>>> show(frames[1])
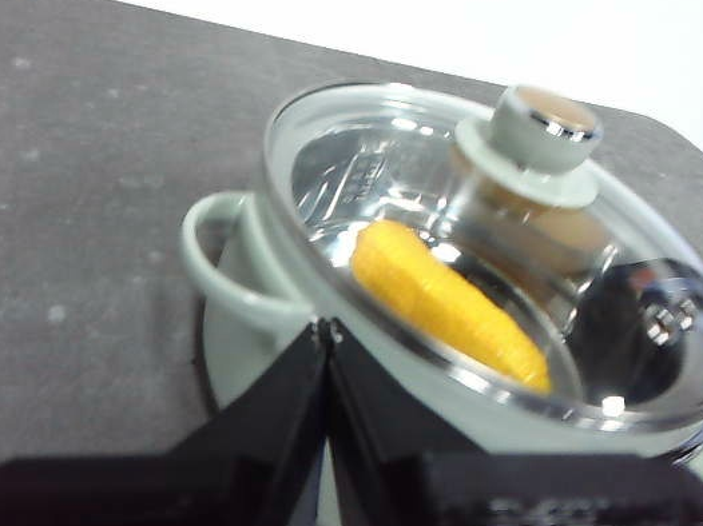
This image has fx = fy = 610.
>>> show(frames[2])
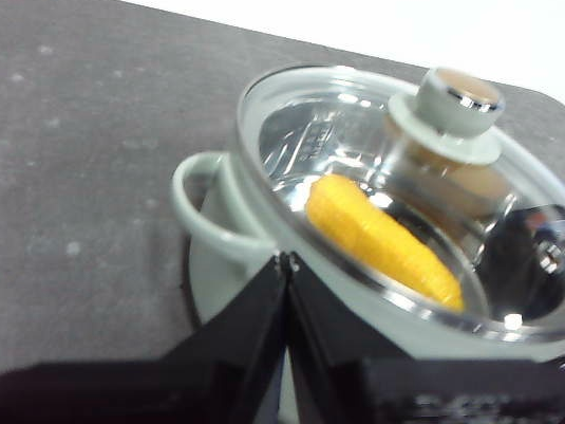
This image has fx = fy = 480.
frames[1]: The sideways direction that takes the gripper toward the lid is right.
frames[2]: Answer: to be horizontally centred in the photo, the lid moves left.
